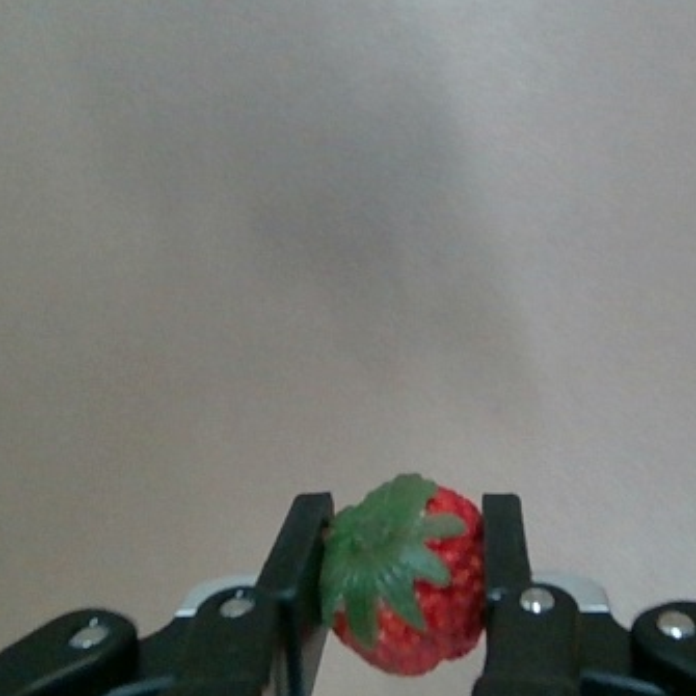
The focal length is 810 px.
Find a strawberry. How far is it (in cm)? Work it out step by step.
Position in the image: (404, 574)
Edge pixels: (402, 474), (402, 676)
Apparent size = 676 - 474 = 202 px
Real size ≈ 3.4 cm
Distance = focal length * real size / apparent size = 810 * 3.4 / 202 = 13.6 cm
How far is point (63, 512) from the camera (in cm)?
27.3
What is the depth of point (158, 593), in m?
0.27
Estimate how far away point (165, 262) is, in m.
0.28
